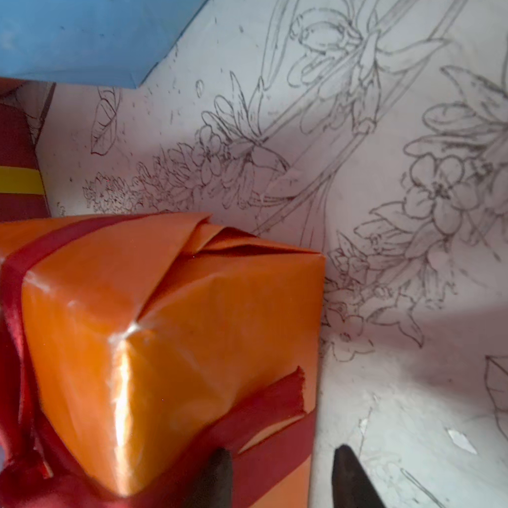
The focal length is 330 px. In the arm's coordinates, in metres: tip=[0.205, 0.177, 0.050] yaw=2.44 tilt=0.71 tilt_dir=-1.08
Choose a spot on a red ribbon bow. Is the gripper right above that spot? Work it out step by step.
Red ribbon bow: pixel (266, 398)
Where the gripper would land: (353, 397)
Gap right in the image ~ -0.012 m
Gap up in the image ~ 0.014 m
Image right, in the arm's axes = (cos(yaw), sin(yaw)) = (cos(2.44), sin(2.44)) = (-0.764, 0.645)
Image up, in the arm's axes = (-sin(yaw), cos(yaw)) = (-0.645, -0.764)
Move = gap right * image right + gap up * image up = -0.012 * (-0.764, 0.645) + 0.014 * (-0.645, -0.764) = (0.000, -0.018) m
New position = tip + move = (0.205, 0.177) + (0.000, -0.018) = (0.205, 0.159) m
Length of the move = sqrt(0.000**2 + (-0.018)**2) = 0.018 m
Lined up (within 0.02 m)? 0.018 < 0.02, so yes
